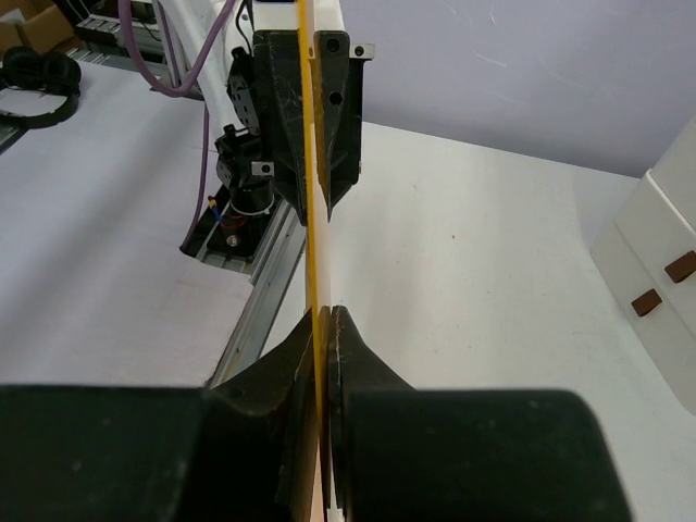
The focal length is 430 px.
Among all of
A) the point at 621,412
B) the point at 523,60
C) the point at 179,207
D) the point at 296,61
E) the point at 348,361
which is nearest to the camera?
the point at 348,361

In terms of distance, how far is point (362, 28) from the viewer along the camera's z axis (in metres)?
0.719

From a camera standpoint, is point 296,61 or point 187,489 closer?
point 187,489

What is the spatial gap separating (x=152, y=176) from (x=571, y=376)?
0.675 meters

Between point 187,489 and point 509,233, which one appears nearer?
point 187,489

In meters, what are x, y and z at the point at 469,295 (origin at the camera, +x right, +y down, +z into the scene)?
(0.165, 0.038, 0.582)

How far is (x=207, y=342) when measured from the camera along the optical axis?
509 mm

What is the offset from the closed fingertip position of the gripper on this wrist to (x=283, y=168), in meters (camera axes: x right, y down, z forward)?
(-0.037, -0.083, 0.136)

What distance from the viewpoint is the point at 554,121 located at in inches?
30.04

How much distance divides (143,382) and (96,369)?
0.058 metres

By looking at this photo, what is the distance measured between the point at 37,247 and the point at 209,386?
332mm

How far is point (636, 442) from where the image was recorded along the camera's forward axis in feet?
1.549

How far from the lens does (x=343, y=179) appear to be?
0.292 metres

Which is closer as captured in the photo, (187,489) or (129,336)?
(187,489)

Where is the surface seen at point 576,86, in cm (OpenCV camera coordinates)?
(38.4, -30.4, 70.8)

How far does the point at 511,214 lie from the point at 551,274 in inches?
4.90

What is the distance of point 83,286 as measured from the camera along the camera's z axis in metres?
0.548

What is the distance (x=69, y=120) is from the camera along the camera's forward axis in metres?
0.761

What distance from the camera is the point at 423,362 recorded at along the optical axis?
516 millimetres

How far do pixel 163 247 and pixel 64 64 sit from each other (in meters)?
0.468

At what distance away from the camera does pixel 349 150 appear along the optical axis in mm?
292

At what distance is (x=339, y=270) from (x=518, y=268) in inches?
10.25

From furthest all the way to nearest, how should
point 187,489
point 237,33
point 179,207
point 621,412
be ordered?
1. point 179,207
2. point 621,412
3. point 237,33
4. point 187,489

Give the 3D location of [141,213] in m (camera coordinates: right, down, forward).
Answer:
(-0.310, -0.081, 0.635)

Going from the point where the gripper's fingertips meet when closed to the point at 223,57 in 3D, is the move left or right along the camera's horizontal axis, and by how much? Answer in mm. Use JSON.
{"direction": "left", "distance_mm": 122}

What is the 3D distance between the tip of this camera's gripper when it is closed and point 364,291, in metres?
0.426

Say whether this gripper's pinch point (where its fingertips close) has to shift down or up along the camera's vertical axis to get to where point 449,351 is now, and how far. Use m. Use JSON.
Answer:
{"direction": "down", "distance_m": 0.088}
